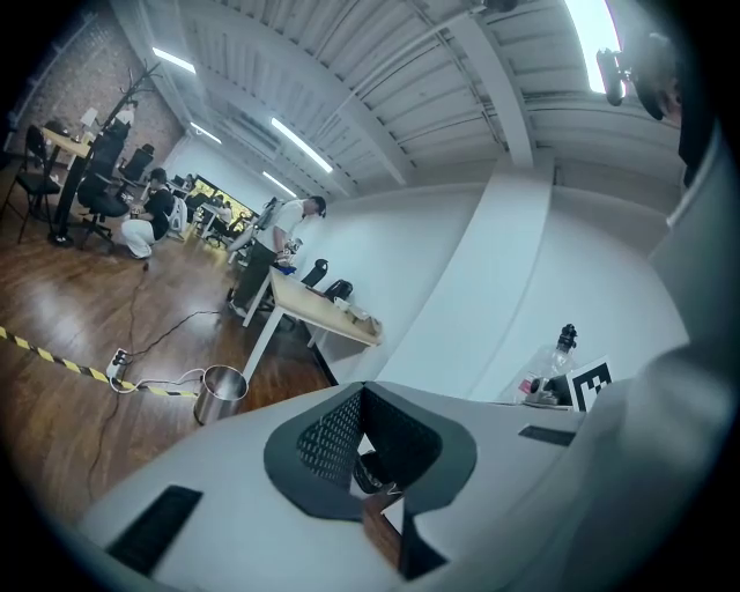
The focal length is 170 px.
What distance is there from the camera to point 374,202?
9.701ft

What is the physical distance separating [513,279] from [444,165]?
1987 millimetres

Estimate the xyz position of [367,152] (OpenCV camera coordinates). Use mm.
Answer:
(26, -2365, 2494)

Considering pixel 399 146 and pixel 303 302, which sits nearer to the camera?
pixel 303 302

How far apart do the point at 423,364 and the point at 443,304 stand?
410 mm

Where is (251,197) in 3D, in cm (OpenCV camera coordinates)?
(-342.5, -283.5, 431.6)

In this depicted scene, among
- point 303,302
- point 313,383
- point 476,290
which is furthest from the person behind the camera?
point 313,383

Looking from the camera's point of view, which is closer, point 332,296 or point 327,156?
point 332,296

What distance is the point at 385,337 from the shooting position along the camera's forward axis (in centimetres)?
158.3

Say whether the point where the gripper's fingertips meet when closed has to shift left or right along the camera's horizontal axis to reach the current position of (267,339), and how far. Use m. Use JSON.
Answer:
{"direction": "left", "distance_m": 0.632}

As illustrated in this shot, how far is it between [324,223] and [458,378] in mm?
4493

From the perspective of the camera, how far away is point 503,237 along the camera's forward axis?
97.2cm

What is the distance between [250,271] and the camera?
174.6cm

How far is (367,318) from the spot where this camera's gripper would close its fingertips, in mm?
1412

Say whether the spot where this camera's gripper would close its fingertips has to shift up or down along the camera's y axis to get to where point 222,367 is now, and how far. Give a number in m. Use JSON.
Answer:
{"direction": "down", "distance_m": 0.371}

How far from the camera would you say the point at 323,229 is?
13.726ft

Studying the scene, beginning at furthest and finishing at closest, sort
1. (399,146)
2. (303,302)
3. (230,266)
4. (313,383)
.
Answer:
(230,266) → (399,146) → (313,383) → (303,302)

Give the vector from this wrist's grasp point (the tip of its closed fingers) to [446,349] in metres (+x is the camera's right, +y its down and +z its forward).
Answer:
(0.475, 0.295, 0.843)

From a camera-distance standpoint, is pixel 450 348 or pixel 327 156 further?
pixel 327 156

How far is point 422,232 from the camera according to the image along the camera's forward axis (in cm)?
183.3

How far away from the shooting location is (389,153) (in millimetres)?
1976

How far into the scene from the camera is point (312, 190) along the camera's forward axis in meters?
4.706

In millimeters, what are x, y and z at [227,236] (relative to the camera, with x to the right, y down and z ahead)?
(-3769, -1498, 3907)

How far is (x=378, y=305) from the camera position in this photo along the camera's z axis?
181.9 cm

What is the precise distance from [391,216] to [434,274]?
130.7 centimetres

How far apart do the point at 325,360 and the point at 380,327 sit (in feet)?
2.857

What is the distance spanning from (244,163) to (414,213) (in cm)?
523.0
